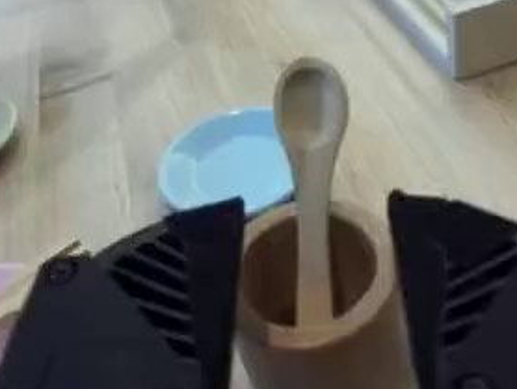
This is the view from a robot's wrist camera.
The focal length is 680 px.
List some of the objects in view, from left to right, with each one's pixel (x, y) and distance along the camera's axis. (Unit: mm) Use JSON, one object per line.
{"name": "blue plate", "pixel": [235, 153], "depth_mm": 343}
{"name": "wooden spoon", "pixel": [311, 97], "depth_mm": 227}

